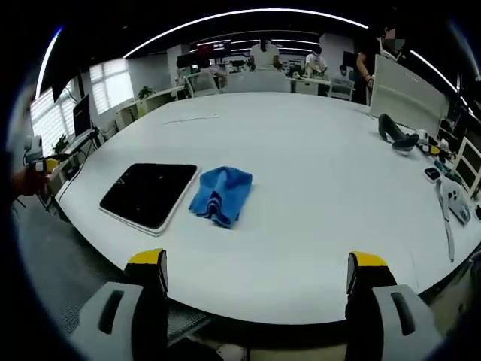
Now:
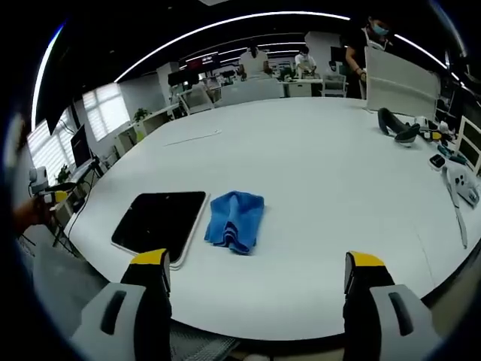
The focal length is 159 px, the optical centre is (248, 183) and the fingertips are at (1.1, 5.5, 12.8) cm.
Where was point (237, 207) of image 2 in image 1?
[225, 182]
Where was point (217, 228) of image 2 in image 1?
[203, 199]
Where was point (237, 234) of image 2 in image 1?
[220, 204]
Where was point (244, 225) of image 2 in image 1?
[229, 199]
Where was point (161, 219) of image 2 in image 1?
[151, 188]
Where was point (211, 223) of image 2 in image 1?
[197, 195]
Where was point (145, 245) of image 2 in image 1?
[131, 211]
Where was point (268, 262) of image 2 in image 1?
[249, 238]
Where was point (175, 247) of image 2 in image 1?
[159, 215]
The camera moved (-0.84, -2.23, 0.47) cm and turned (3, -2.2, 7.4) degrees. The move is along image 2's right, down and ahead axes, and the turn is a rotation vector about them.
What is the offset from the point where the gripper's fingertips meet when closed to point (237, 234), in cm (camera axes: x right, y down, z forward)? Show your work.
In image 1: (220, 204)
Lens distortion: small
Corrected for the turn = (220, 204) rotated by (-3, 2.2, -7.4) degrees = (229, 215)
Disparity in y = 215 - 234 = -19 px
Pixels from centre = 215 - 183 = 32 px
Depth = (focal length * move down - pixels from centre * move ahead) / disparity = (159 * (-2.23) - 32 * 0.47) / (-19) = (-354.57 - 15.04) / (-19) = -369.61 / (-19) = 19.5 cm
Right of the camera ~ -1.4 cm
Down from the camera ~ 6.5 cm
From the fingertips = (right, down, depth) - fingertips = (-1.4, 6.5, 19.5) - (1.1, 5.5, 12.8) = (-2.5, 1.0, 6.7) cm
Between the fingers? no
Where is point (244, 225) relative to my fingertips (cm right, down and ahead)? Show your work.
In image 1: (229, 199)
Lens distortion: small
Corrected for the turn = (229, 199) rotated by (-3, 2.2, -7.4) degrees = (238, 209)
Disparity in y = 209 - 225 = -16 px
Pixels from centre = 209 - 183 = 26 px
Depth = (focal length * move down - pixels from centre * move ahead) / disparity = (159 * (-2.23) - 26 * 0.47) / (-16) = (-354.57 - 12.22) / (-16) = -366.79 / (-16) = 22.9 cm
Right of the camera ~ -0.5 cm
Down from the camera ~ 6.2 cm
From the fingertips = (right, down, depth) - fingertips = (-0.5, 6.2, 22.9) - (1.1, 5.5, 12.8) = (-1.6, 0.7, 10.1) cm
Between the fingers? no
